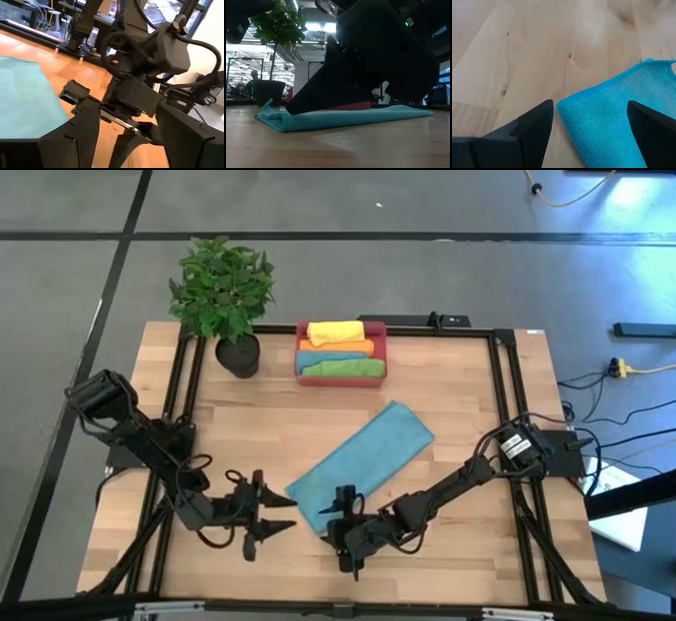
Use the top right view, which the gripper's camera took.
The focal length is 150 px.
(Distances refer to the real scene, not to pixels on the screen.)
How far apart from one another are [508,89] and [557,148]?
0.206ft

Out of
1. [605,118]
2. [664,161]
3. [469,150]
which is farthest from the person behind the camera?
[605,118]

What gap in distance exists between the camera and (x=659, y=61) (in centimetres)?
17.2

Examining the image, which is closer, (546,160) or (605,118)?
(546,160)

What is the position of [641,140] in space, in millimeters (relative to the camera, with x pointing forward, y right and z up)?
(87, 46, -34)

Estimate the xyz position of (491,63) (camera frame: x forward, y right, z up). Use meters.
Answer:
(0.143, -0.065, 0.019)

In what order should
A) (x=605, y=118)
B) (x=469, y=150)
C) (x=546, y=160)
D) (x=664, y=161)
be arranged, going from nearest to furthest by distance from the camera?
1. (x=469, y=150)
2. (x=664, y=161)
3. (x=546, y=160)
4. (x=605, y=118)

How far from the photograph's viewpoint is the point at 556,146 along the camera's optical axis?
0.12 meters

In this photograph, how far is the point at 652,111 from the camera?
82 millimetres

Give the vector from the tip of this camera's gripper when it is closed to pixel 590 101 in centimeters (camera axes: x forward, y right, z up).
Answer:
(3.0, 0.4, 0.3)

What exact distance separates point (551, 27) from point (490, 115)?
0.12 metres

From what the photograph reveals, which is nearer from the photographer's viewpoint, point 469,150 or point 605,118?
point 469,150

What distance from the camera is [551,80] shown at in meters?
0.14

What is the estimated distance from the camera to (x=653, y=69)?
170mm

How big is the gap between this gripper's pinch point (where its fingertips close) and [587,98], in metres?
0.03

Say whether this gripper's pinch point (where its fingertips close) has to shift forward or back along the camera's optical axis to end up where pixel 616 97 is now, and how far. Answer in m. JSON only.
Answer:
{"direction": "forward", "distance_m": 0.038}

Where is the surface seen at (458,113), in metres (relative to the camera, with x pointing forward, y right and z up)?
(0.116, -0.076, -0.021)

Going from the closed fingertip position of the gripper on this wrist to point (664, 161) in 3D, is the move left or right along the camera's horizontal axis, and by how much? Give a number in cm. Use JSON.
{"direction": "right", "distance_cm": 2.7}

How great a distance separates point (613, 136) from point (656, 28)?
195 millimetres

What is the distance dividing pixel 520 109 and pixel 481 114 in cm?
2.7

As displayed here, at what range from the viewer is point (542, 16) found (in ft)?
0.62

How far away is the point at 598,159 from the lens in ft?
0.38

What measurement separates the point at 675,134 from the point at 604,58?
123 mm

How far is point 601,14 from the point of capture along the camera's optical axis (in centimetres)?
21.5

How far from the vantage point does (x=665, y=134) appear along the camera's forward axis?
0.216ft

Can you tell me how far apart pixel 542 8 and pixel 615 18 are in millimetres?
105

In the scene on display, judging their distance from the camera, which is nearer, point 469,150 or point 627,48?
point 469,150
